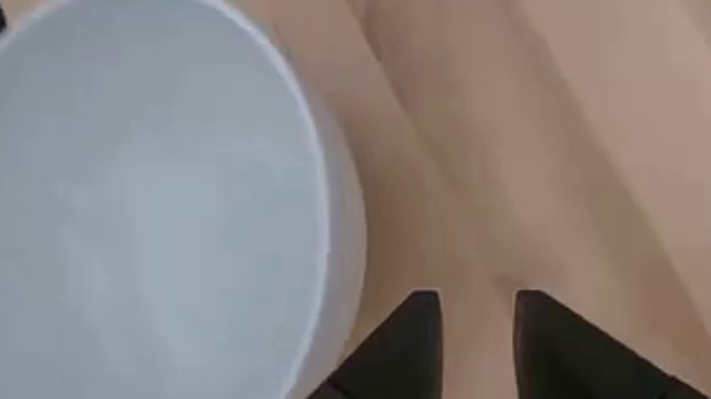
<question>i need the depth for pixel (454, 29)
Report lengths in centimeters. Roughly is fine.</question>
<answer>Approx. 23 cm.</answer>
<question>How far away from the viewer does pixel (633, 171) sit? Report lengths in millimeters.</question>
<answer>Approx. 203 mm.</answer>
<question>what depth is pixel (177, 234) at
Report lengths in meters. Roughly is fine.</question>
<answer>Approx. 0.26 m.</answer>
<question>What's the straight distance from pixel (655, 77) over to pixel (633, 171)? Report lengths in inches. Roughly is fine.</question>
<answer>Approx. 1 in.</answer>
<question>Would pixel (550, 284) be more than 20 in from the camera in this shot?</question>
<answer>Nope.</answer>
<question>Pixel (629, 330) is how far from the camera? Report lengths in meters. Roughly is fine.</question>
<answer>Approx. 0.20 m.</answer>
